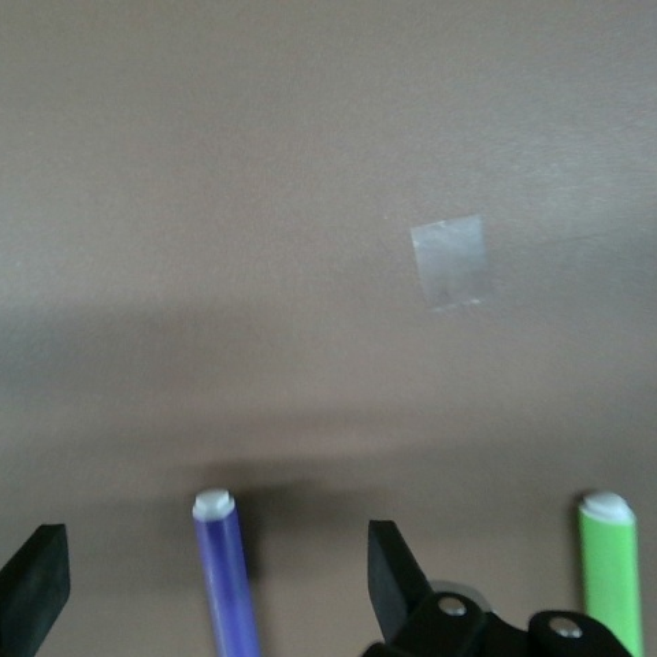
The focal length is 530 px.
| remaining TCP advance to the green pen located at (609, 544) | 21 millimetres |
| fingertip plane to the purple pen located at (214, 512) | 27 millimetres |
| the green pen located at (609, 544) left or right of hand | right |
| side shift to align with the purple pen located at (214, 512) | 4 millimetres to the left |
